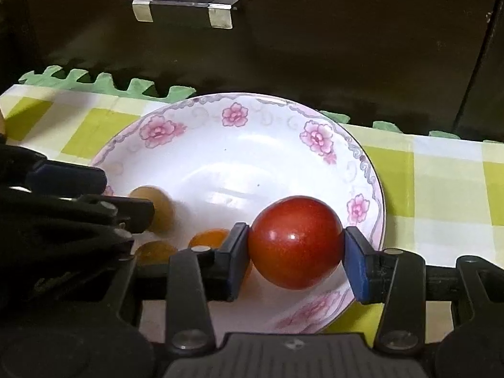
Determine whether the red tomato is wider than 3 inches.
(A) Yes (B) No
B
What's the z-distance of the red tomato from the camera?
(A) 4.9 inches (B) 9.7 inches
A
